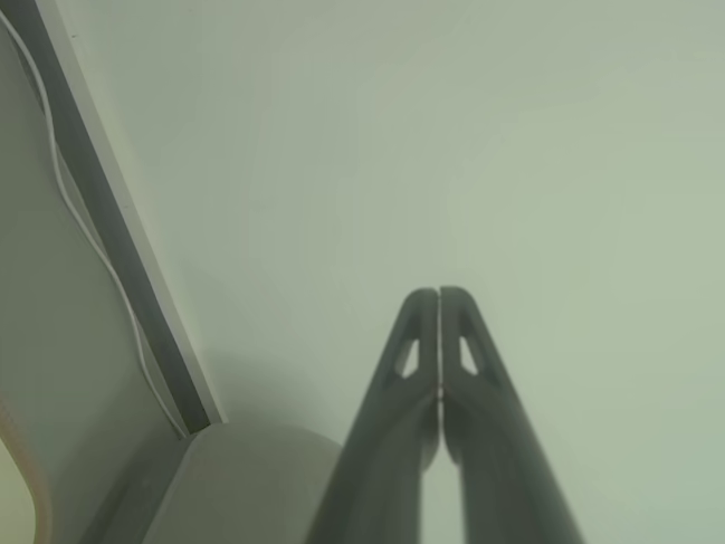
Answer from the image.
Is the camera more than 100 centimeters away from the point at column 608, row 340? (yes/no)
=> no
